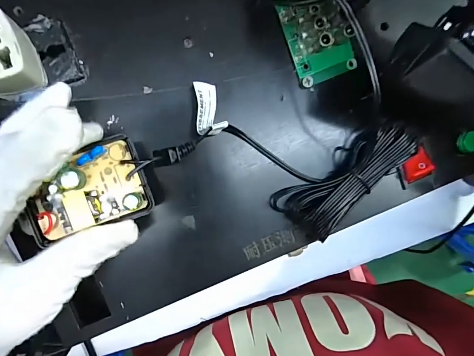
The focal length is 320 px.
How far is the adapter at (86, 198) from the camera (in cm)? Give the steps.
Edges: (18, 222), (144, 173)
Actual size ≈ 6.3 cm
Size in the image = √((144 - 18)² + (222 - 173)²) = 135 px
Depth = focal length · actual size / size in the image = 320 · 6.3 / 135 = 14.9 cm
